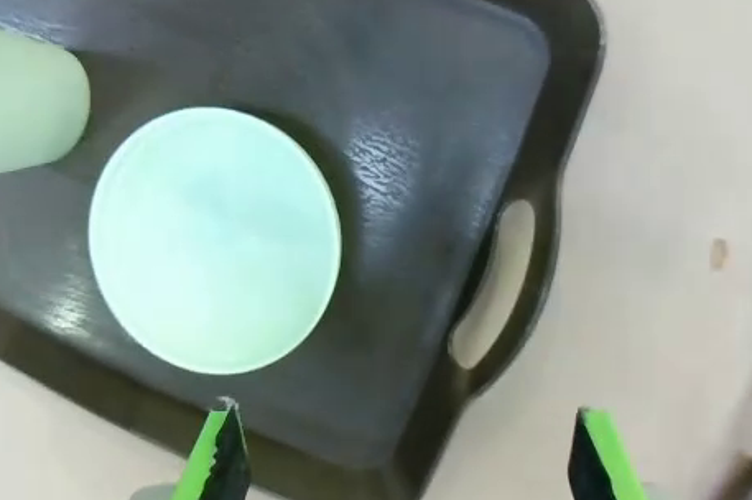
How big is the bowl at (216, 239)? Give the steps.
True span ~ 11.4 cm
Opposite edges: (214, 107), (214, 374)
Apparent span = 374 - 107 = 267 px
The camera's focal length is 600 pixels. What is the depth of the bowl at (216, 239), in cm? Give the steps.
Depth = focal length * true span / apparent span = 600 * 11.4 / 267 = 25.6 cm
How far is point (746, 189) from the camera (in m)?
0.27
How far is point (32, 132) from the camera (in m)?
0.24
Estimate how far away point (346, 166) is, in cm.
28.3
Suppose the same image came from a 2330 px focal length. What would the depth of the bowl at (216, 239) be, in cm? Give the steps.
Depth = focal length * true span / apparent span = 2330 * 11.4 / 267 = 99.5 cm
